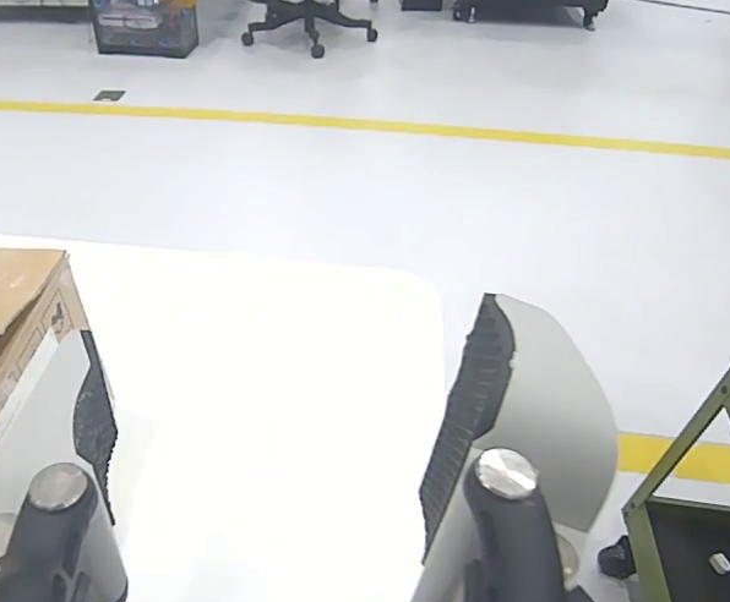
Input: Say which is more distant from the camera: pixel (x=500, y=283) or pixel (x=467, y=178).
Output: pixel (x=467, y=178)
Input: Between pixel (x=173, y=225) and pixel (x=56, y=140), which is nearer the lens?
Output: pixel (x=173, y=225)
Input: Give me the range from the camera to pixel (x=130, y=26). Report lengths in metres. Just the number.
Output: 2.77
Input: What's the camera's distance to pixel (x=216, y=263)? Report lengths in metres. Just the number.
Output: 0.64
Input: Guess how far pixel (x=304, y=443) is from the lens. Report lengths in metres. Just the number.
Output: 0.48
